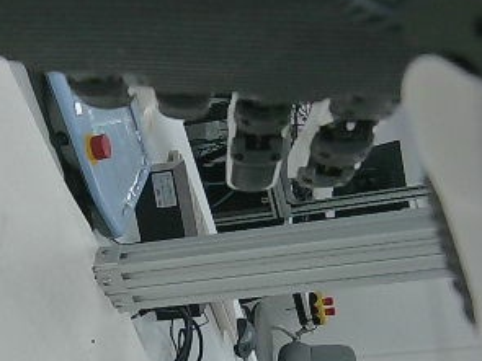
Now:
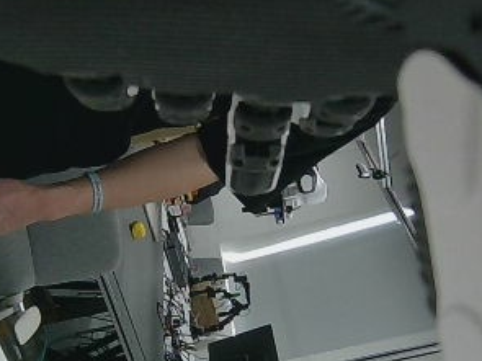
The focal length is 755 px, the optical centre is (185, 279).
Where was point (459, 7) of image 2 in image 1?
on the gripper
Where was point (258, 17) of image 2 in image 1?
on the gripper
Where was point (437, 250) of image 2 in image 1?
on the gripper
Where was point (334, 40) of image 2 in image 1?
on the gripper
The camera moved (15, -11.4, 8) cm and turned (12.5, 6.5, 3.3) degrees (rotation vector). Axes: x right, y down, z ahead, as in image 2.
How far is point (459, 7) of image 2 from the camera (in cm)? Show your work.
Match in image 1: it moves with the camera, so can't triangulate
Estimated depth ≈ 7.1 cm
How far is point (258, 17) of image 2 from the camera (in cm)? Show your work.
Match in image 1: it moves with the camera, so can't triangulate
Estimated depth ≈ 8.2 cm
